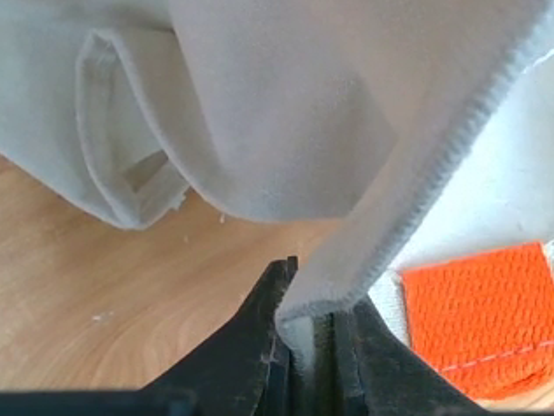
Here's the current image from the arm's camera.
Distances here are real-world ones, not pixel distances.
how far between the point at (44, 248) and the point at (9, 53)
About 0.064m.
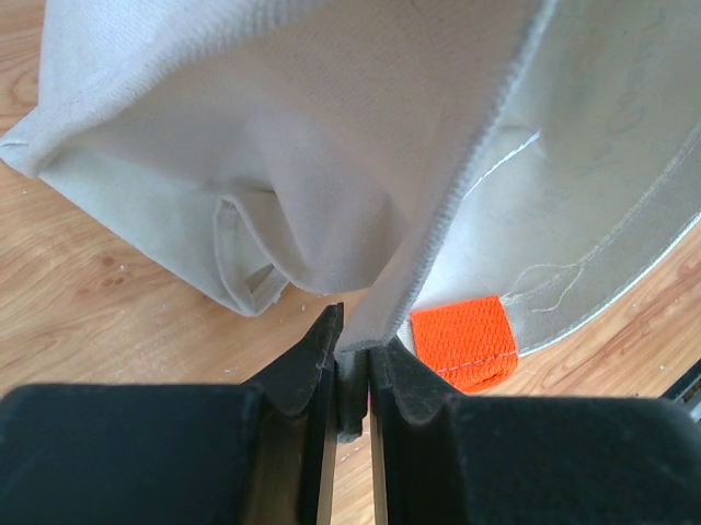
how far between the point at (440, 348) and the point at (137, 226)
About 0.163m.
